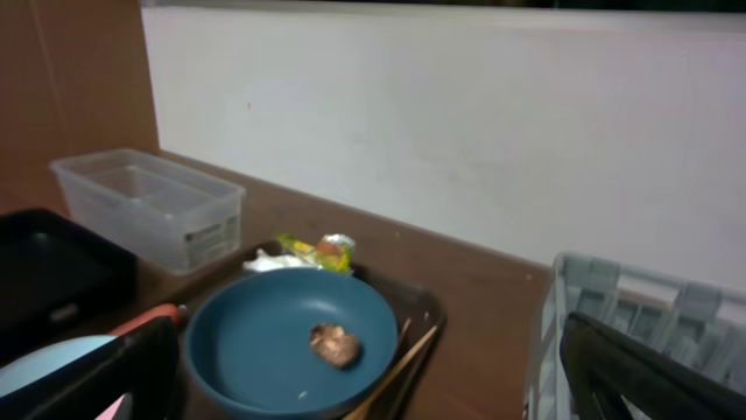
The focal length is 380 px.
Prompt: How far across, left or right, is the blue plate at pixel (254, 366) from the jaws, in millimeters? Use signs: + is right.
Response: -116

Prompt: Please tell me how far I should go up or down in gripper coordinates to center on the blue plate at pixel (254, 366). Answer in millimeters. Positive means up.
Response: -230

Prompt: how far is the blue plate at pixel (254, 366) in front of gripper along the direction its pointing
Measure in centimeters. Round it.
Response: 20

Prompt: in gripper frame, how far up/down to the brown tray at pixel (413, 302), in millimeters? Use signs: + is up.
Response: -250

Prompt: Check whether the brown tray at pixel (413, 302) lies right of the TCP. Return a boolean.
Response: True

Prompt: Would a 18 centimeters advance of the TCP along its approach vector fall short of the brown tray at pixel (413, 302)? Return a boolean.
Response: True

